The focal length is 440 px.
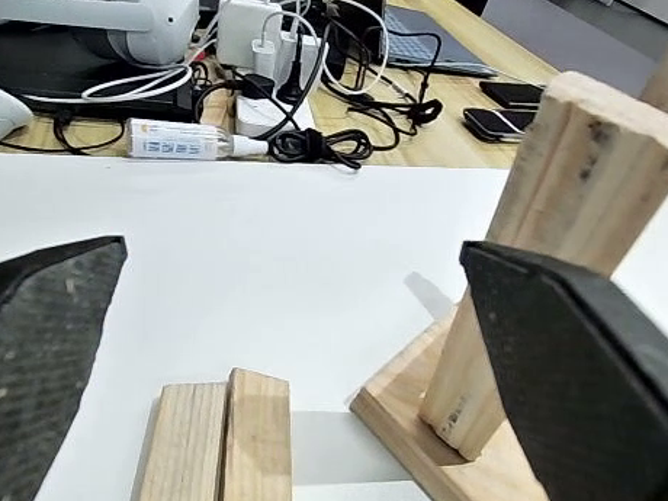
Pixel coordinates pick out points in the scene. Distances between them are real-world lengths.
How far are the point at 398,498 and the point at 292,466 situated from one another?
0.204 feet

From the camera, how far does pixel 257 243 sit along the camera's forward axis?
367 millimetres

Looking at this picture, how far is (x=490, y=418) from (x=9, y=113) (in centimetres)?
43.7

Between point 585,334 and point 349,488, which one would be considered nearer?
point 585,334

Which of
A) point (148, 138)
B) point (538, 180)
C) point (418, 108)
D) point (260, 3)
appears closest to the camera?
point (538, 180)

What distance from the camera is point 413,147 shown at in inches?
22.81

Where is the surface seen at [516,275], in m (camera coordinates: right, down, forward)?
(0.031, 0.004, 0.079)

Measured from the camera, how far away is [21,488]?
5.9 cm

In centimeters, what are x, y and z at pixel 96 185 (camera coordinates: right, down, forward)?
(-20.5, -5.7, 36.2)

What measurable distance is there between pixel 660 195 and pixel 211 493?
0.215 meters

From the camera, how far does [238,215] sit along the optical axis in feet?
1.260

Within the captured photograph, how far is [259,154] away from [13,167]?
22.2 cm

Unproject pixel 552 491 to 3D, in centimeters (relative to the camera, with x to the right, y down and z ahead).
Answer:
(3.2, 3.6, 7.1)

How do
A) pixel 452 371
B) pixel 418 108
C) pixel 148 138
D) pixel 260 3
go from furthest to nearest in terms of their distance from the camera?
pixel 418 108, pixel 260 3, pixel 148 138, pixel 452 371

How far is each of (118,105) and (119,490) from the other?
0.361m

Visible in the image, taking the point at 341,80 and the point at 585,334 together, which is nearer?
the point at 585,334

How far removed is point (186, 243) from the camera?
13.58 inches

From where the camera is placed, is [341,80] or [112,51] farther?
[341,80]

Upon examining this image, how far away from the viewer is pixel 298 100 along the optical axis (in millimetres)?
487

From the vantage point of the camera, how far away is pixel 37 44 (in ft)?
1.516

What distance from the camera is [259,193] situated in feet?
1.353

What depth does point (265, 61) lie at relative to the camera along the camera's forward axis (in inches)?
20.02

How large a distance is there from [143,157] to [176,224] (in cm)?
9.2
